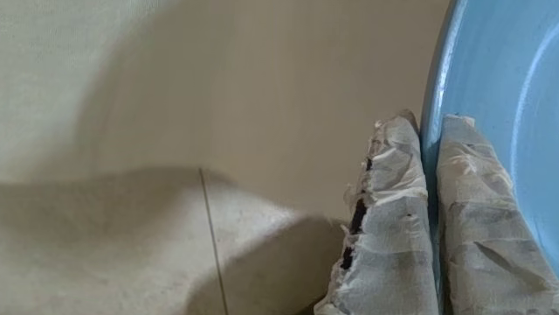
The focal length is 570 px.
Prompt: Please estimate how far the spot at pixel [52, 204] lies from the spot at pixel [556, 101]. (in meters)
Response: About 0.616 m.

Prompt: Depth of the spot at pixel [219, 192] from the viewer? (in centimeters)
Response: About 71.0 cm.

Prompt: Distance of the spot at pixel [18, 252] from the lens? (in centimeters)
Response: About 66.8 cm.

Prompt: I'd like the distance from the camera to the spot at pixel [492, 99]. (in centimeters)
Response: About 14.5 cm.

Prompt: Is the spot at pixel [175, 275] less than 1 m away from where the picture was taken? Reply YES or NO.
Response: YES.

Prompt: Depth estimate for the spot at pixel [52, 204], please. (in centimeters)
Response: About 67.2 cm.

